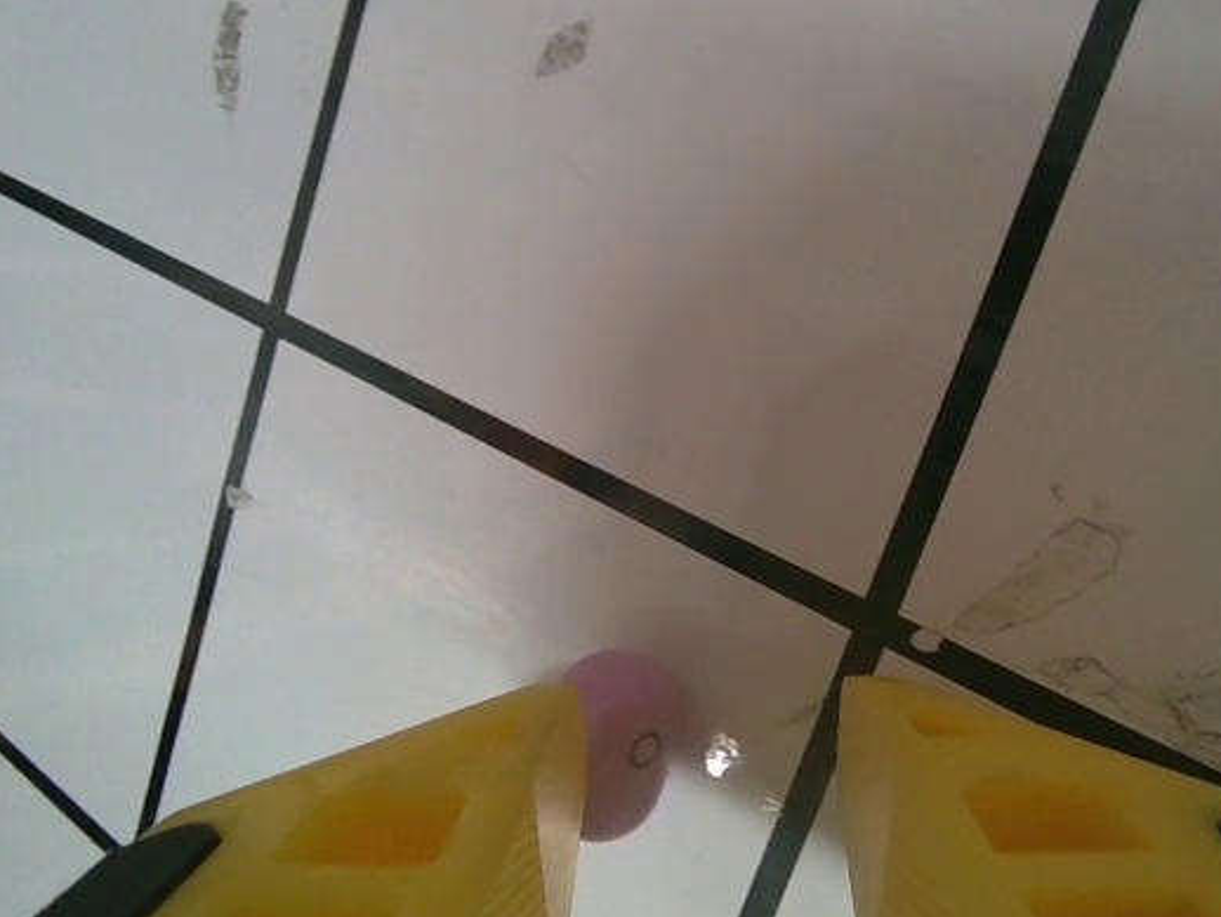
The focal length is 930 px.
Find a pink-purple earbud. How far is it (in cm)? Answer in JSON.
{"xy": [625, 741], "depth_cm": 10.3}
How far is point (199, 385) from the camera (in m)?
0.150
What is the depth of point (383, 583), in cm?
13.4
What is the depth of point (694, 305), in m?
0.112
